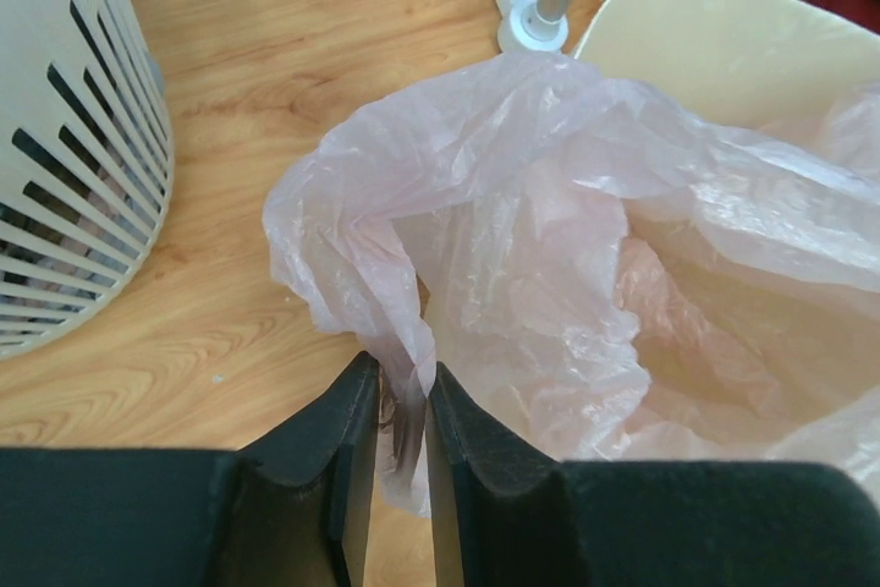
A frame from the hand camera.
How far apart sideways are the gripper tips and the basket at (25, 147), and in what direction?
I'd say 148 millimeters left.
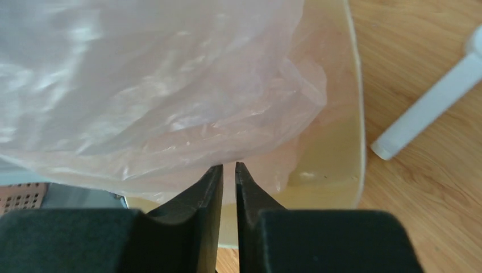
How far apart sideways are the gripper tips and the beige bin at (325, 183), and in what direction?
I'd say 142 millimeters right.
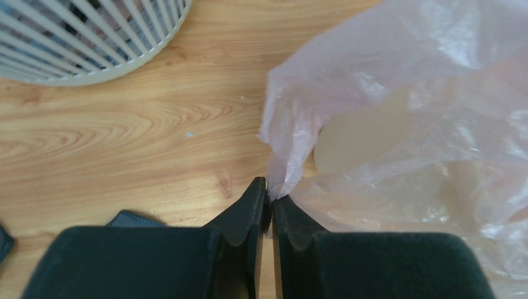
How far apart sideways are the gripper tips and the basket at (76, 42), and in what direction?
I'd say 148 millimeters left.
